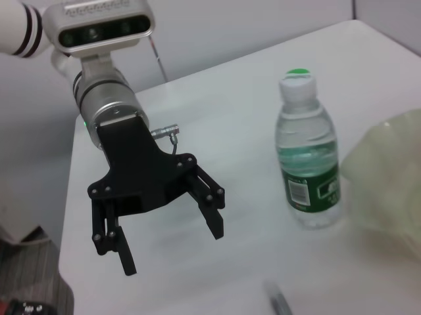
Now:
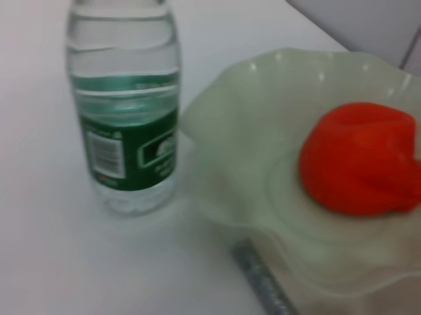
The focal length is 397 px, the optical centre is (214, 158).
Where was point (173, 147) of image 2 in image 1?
[337, 186]
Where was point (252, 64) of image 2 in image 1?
[386, 122]
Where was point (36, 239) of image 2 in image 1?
[262, 243]
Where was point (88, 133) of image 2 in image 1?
[288, 181]
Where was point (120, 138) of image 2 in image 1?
[306, 182]
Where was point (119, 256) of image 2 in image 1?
[311, 252]
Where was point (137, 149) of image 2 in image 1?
[316, 188]
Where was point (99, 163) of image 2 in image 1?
[294, 197]
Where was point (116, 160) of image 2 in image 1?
[304, 195]
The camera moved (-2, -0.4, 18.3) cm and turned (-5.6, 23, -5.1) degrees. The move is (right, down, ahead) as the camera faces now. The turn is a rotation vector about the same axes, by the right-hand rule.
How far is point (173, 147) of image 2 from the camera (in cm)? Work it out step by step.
Match in image 1: (337, 186)
Lens distortion: small
Corrected for the turn = (337, 186) rotated by (5.6, -23, 5.1) degrees = (173, 150)
Disparity in y = 150 − 147 = 3 px, too small to triangulate
Depth ≈ 24.7 cm
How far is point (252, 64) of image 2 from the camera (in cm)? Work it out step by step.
Match in image 1: (386, 122)
Lens distortion: small
Corrected for the turn = (386, 122) rotated by (5.6, -23, 5.1) degrees = (222, 94)
Disparity in x = 222 − 252 = -30 px
Pixels from centre = 222 − 214 = 8 px
Depth = (focal length × move right − pixels from centre × move ahead) / disparity = (397 × (-2) − 8 × 18.3) / (-30) = (-794 − 146.4) / (-30) = -940.4 / (-30) = 31.3 cm
